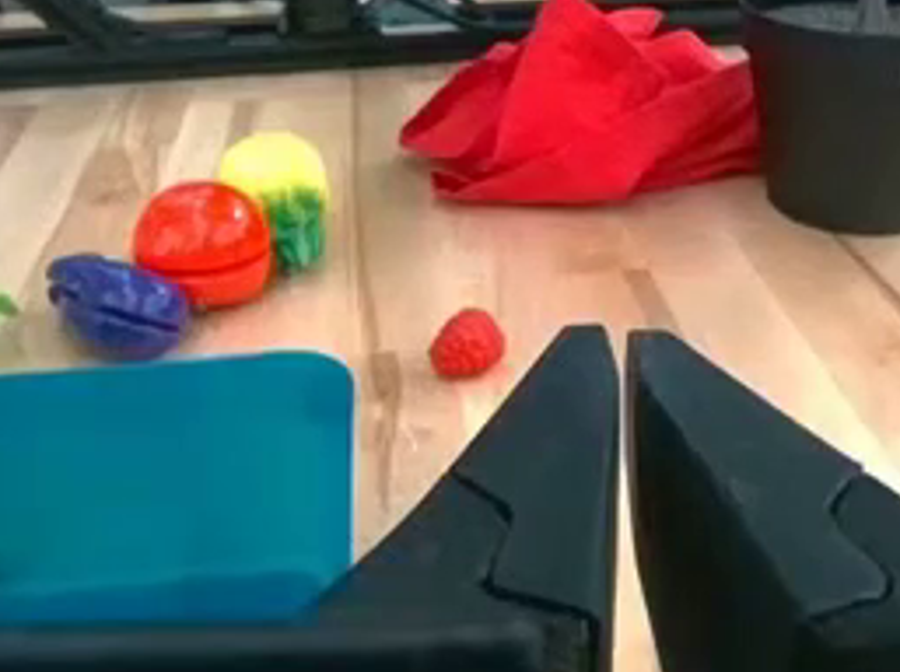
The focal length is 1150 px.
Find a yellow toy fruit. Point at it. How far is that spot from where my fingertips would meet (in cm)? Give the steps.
Where the fingertips would meet: pixel (650, 370), depth ≈ 10.9 cm
Yellow toy fruit: pixel (274, 166), depth ≈ 48.1 cm
Ahead = object depth - fingertip depth = 48.1 - 10.9 = 37.2 cm
Right of the fingertips ≈ -12.2 cm
Down from the fingertips ≈ -2.2 cm
Straight-line distance = √(ahead² + right² + down²) = √(37.2² + (-12.2)² + (-2.2)²) = 39.2 cm
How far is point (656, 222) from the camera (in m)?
0.52
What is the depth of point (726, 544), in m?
0.07
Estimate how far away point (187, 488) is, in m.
0.31
